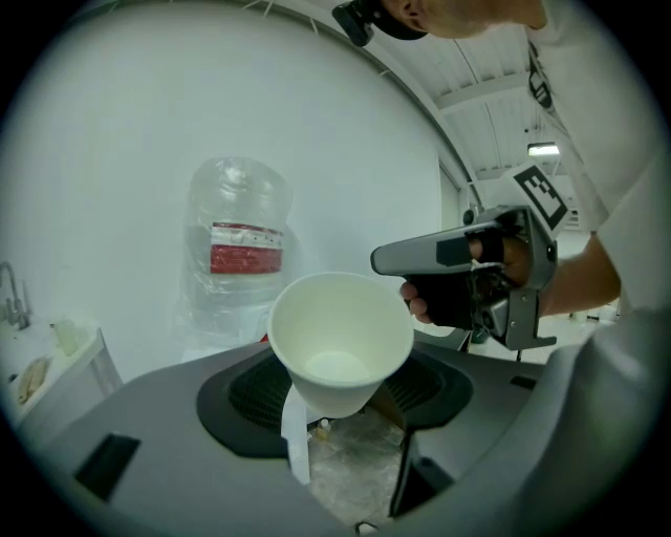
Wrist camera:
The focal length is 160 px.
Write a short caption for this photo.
Gripper camera view of a white cup
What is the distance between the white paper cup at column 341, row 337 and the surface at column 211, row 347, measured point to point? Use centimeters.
38
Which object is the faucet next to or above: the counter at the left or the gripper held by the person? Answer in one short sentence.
The faucet is above the counter at the left.
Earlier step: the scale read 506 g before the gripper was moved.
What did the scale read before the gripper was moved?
506 g
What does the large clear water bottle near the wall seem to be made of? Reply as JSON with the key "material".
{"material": "plastic"}
